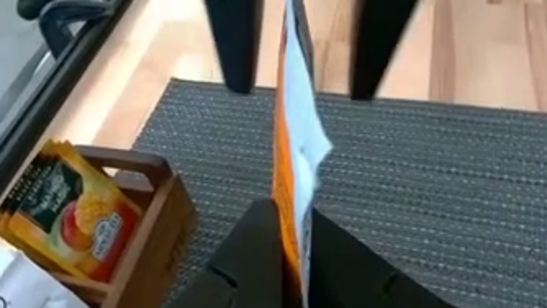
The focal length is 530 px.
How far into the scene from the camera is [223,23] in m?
0.085

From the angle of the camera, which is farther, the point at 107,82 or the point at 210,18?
the point at 107,82

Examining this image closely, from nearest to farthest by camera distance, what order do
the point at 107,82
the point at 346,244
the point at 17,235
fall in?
the point at 346,244, the point at 17,235, the point at 107,82

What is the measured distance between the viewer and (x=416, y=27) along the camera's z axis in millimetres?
461

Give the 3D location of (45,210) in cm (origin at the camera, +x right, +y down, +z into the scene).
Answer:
(-13.4, 3.3, 30.5)

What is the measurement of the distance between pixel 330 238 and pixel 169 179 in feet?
0.825

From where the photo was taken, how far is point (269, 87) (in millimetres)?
438

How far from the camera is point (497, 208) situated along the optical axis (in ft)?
1.090

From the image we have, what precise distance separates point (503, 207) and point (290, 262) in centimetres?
28.4

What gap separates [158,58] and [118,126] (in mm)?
89

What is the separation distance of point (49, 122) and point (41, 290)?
0.223m

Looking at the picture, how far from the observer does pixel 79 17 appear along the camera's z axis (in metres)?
0.523

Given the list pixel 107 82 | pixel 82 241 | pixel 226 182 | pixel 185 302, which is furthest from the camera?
pixel 107 82

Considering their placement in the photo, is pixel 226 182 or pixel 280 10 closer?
pixel 226 182

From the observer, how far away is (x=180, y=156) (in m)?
0.406

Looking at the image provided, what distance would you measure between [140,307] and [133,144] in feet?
0.520

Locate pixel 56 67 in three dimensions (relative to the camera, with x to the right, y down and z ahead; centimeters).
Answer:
(-20.2, -8.0, 47.9)

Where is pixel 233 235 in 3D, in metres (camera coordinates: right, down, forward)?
(-0.007, 0.014, 0.090)

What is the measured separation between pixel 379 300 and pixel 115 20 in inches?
20.81

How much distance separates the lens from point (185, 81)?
0.463m

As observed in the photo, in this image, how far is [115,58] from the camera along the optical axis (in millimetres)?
507

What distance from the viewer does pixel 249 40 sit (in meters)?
0.086

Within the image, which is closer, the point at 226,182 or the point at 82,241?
the point at 82,241
